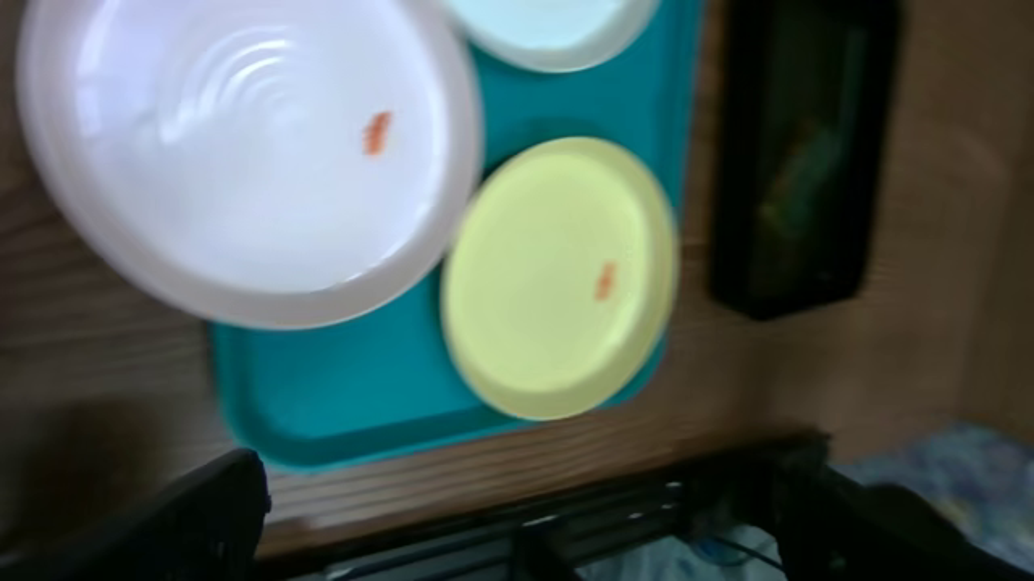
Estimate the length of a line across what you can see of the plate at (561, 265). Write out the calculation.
Real size ≈ 18.8 cm
Opposite edges: (503, 410), (621, 149)
Apparent size = √((621 − 503)² + (410 − 149)²) = 286 px
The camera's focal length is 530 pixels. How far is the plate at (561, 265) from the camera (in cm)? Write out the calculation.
Depth = focal length × real size / apparent size = 530 × 18.8 / 286 = 34.8 cm
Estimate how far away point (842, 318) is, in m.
0.581
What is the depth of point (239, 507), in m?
0.087
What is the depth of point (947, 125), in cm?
62.0
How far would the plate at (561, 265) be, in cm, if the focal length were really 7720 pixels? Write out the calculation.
Depth = focal length × real size / apparent size = 7720 × 18.8 / 286 = 507.5 cm
